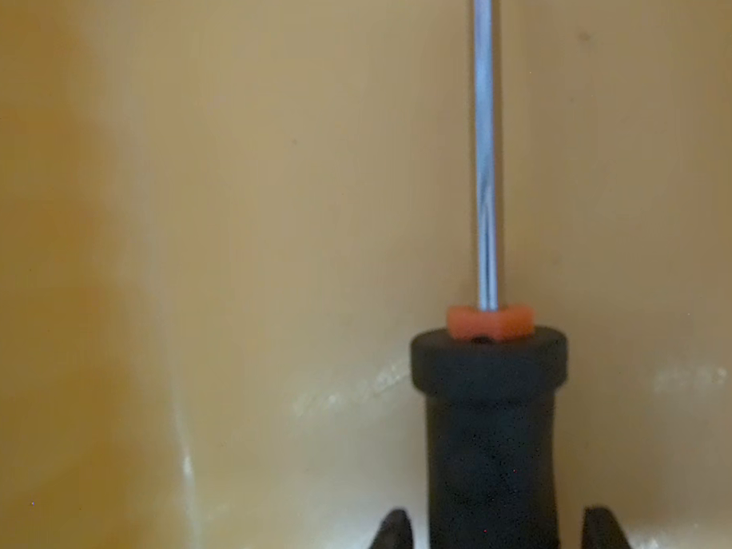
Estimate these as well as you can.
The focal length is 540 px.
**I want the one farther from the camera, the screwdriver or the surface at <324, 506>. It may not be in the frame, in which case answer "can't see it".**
the surface at <324, 506>

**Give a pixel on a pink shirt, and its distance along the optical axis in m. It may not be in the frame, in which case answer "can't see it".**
can't see it

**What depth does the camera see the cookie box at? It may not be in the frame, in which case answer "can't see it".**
can't see it

